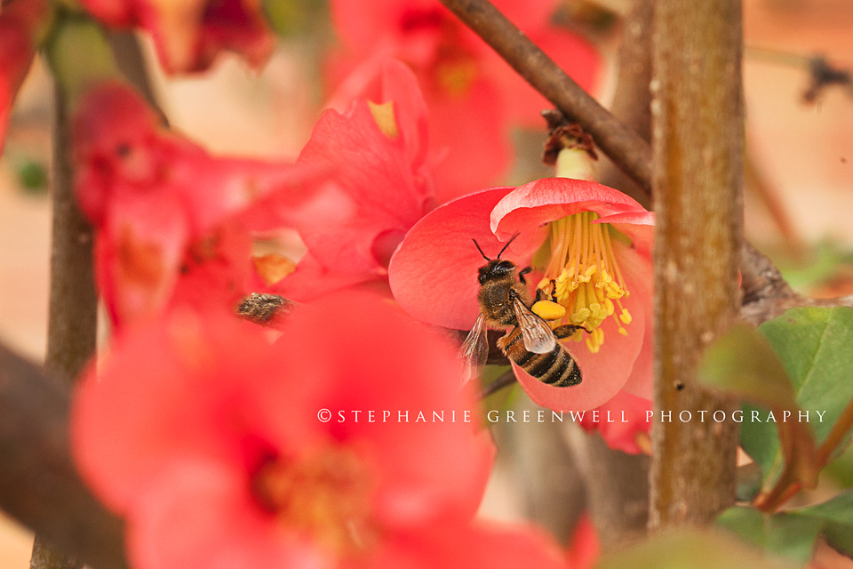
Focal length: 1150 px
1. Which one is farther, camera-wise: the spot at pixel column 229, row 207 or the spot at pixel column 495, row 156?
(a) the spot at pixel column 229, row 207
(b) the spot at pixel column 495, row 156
b
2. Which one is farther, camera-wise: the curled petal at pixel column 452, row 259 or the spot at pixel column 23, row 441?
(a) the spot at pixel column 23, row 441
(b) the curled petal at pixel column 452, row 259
b
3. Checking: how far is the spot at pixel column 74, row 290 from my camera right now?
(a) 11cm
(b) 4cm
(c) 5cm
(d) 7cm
a
